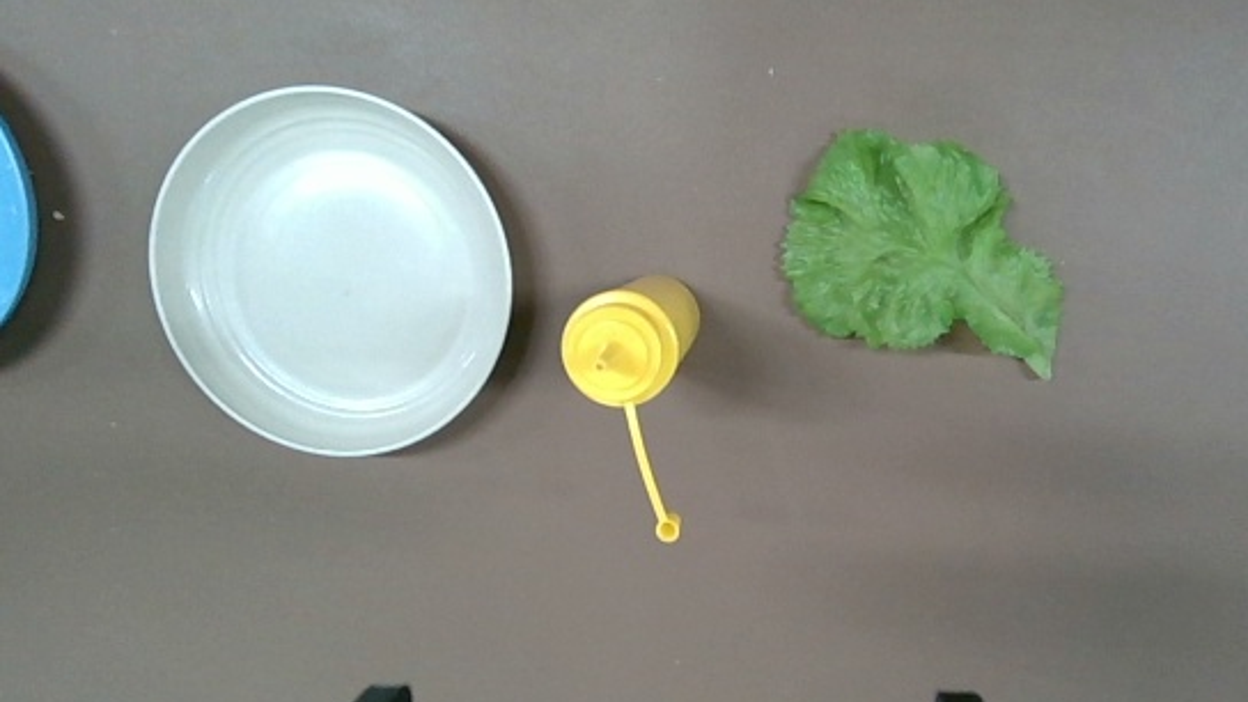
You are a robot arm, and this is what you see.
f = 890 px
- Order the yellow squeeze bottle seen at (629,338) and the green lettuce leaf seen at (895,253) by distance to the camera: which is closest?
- Should be the yellow squeeze bottle.
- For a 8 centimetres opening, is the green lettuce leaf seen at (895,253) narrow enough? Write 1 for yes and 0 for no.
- 0
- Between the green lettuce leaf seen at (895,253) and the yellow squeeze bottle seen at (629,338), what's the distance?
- Just about 188 millimetres.
